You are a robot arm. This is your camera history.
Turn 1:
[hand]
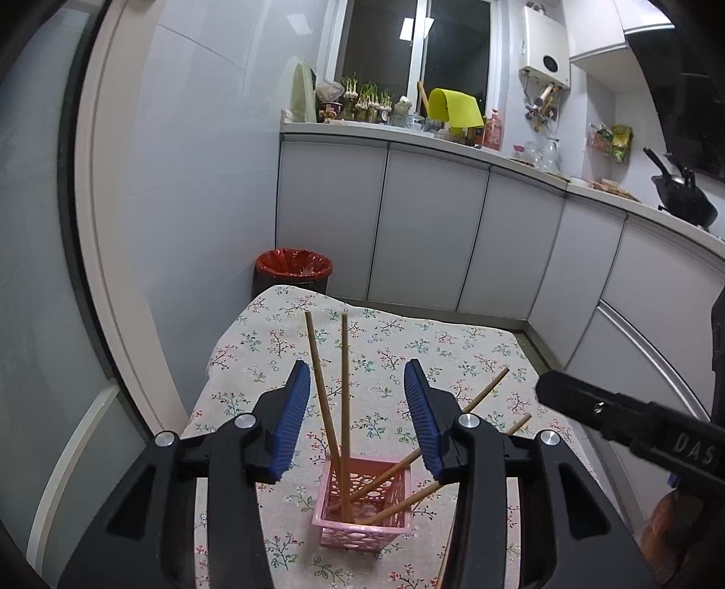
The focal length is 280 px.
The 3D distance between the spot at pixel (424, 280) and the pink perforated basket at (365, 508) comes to 976 mm.
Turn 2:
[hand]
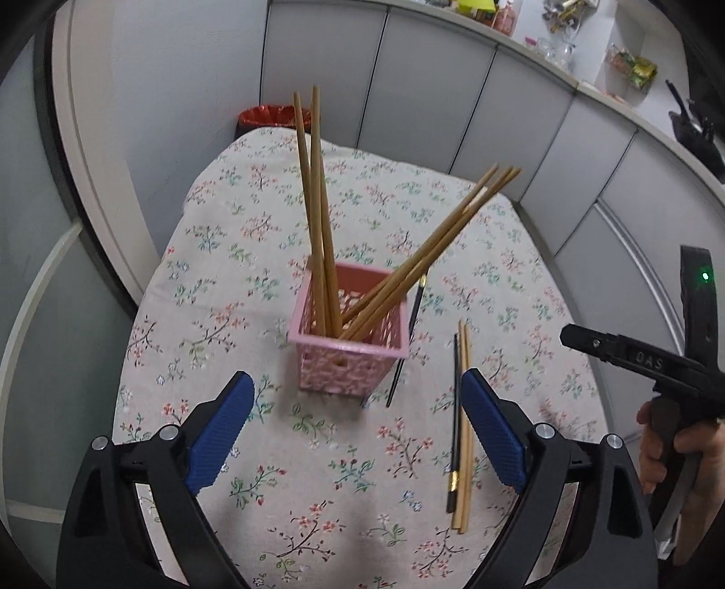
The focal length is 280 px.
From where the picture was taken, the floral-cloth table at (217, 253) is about 316 mm away.
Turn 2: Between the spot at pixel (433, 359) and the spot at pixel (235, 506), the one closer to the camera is the spot at pixel (235, 506).
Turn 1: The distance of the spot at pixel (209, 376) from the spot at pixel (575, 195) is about 1351 mm.
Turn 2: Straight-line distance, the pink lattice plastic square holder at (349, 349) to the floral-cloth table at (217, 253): 242 mm.
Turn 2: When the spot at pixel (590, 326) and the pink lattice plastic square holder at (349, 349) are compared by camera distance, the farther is the spot at pixel (590, 326).
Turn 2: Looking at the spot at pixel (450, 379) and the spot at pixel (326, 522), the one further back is the spot at pixel (450, 379).
